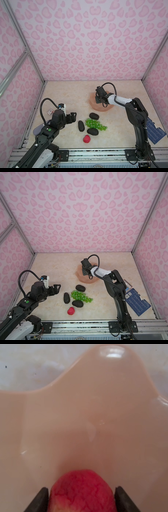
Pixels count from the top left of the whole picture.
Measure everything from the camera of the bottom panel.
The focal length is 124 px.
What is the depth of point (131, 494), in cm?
11.2
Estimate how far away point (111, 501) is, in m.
0.076
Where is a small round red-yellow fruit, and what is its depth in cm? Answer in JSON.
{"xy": [82, 501], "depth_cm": 7.1}
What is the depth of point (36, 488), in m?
0.110
